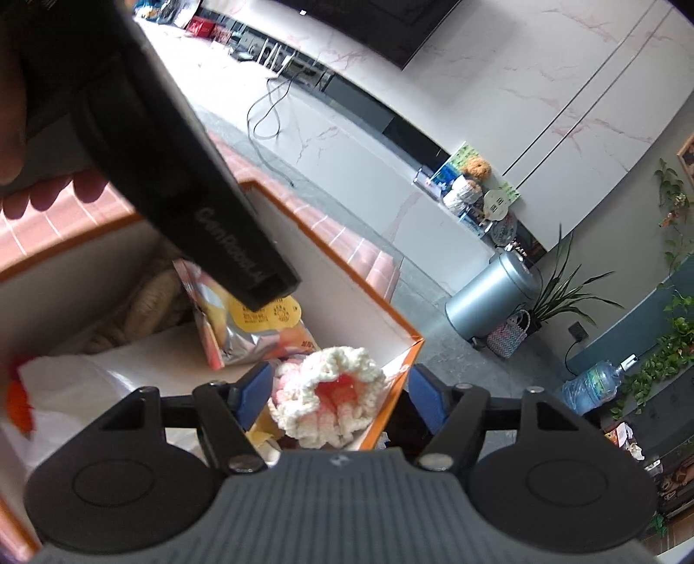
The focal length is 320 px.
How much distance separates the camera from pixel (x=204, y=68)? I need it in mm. about 1277 millimetres
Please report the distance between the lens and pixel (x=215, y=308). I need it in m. about 0.208 metres
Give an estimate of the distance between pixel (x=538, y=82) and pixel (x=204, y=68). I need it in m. about 1.645 metres
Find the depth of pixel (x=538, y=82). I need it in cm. about 105.6 centimetres
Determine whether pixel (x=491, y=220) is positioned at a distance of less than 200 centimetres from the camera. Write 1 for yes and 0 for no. 1
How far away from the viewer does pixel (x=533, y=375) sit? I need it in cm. about 156.0 centimetres
